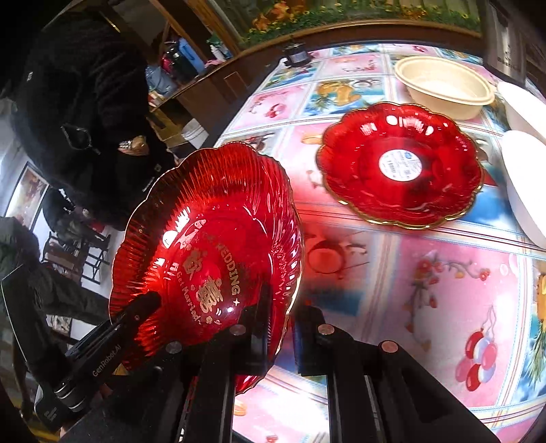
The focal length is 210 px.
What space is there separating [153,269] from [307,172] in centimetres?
19.8

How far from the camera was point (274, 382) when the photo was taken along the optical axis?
138mm

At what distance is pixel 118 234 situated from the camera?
228.9 cm

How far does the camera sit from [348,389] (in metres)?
0.046

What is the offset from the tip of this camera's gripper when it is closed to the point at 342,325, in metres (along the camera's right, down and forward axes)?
(0.046, 0.032, 0.013)

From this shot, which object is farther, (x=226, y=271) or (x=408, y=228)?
(x=226, y=271)

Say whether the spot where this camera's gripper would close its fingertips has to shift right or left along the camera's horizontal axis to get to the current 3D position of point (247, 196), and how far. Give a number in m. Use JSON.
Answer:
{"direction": "left", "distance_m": 0.026}

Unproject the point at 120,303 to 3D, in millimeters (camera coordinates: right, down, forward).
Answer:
(-157, 68, 156)

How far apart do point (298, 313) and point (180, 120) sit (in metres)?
2.253

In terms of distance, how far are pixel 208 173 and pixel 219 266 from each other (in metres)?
0.086

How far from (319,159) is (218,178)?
96mm

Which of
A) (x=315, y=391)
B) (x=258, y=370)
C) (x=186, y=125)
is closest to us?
(x=258, y=370)

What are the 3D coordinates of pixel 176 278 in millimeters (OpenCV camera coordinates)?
(-100, 43, 185)

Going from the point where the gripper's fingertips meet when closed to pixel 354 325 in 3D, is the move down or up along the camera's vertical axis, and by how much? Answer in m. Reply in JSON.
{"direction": "down", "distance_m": 0.031}

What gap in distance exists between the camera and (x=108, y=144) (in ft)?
1.115

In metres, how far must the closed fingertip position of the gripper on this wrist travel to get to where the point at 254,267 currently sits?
0.034

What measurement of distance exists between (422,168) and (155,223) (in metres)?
0.278

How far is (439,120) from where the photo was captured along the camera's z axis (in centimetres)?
14.7

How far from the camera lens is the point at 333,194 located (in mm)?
164

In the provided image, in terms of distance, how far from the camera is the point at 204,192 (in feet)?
0.626

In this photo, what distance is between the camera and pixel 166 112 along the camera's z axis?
5.174 feet

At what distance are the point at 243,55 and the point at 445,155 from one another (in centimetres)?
142.5

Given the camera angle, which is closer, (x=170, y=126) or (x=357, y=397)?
(x=357, y=397)

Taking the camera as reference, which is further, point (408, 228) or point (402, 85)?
point (402, 85)

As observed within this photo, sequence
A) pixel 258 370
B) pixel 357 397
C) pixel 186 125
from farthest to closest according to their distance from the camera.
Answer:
pixel 186 125 > pixel 258 370 > pixel 357 397

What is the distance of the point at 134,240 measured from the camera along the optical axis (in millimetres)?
185

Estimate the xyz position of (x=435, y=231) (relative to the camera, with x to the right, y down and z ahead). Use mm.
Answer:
(130, -2, 138)
